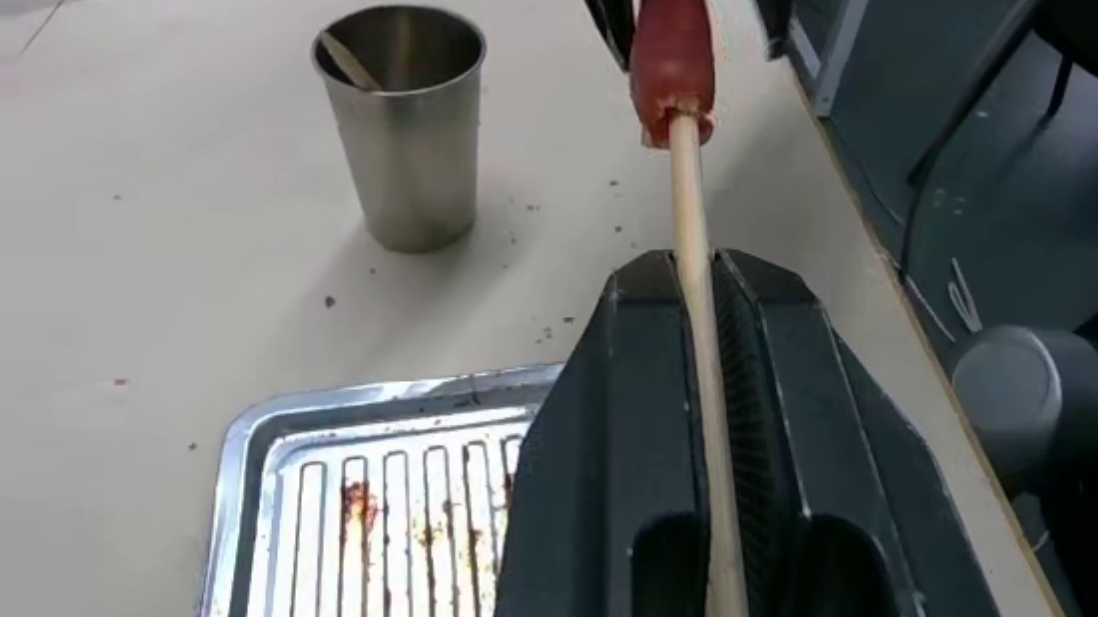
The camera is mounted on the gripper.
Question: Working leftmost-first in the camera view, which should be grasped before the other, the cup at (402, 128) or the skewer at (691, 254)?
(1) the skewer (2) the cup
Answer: 2

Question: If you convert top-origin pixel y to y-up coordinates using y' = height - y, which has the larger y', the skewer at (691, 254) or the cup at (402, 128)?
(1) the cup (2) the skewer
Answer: 1

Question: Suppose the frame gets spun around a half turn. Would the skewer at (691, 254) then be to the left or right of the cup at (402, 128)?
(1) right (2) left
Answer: 2

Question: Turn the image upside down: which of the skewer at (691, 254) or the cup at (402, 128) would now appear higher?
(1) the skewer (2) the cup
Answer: 1

